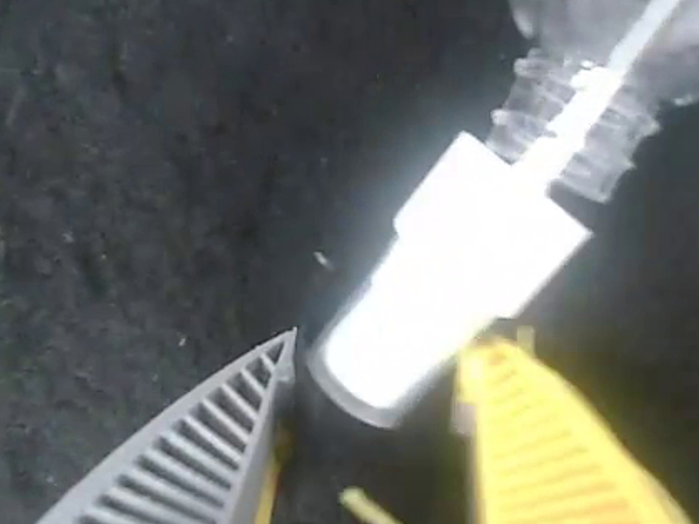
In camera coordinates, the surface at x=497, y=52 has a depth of 0.124 m.
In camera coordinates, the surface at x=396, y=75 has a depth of 0.126 m.
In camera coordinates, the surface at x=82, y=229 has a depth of 0.135 m.
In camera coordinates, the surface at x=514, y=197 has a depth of 0.097 m.
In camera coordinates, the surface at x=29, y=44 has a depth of 0.132 m.
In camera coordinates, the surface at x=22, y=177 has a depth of 0.135 m.
